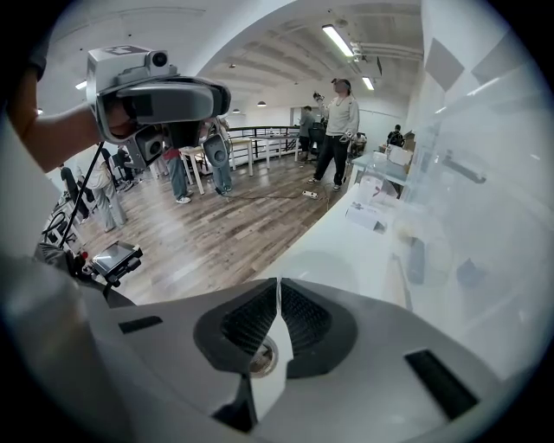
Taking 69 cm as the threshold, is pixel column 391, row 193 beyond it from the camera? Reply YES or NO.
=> NO.
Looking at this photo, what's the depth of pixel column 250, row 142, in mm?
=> About 2446 mm from the camera.
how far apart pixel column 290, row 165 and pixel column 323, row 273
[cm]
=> About 360.4 cm, straight-line.
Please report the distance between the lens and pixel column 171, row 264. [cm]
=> Close to 105.2 cm.
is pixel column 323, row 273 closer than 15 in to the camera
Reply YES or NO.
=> YES.
